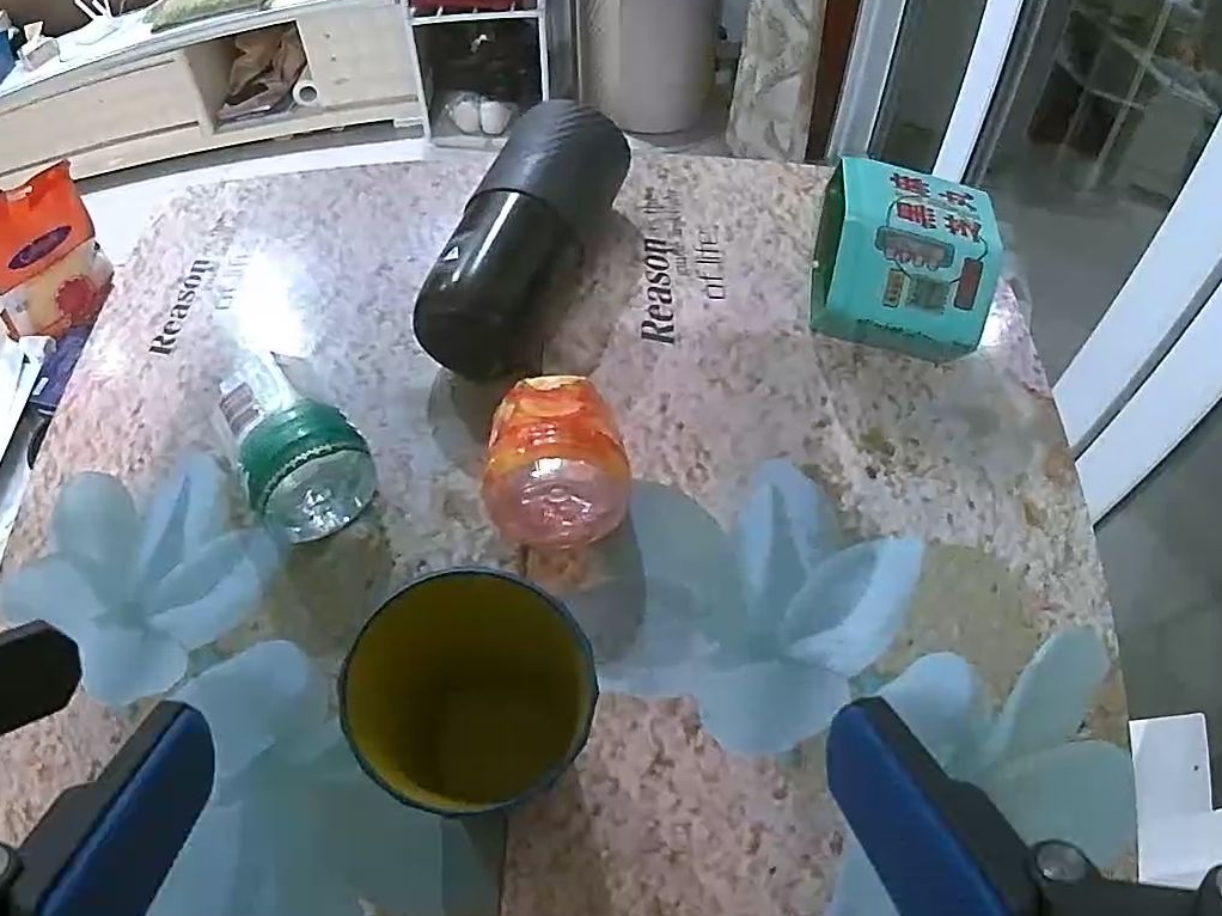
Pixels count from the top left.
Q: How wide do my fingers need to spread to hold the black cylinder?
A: Probably around 2.7 in.
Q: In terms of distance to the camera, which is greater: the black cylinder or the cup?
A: The black cylinder.
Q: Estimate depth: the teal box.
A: I'd say 12.6 in.
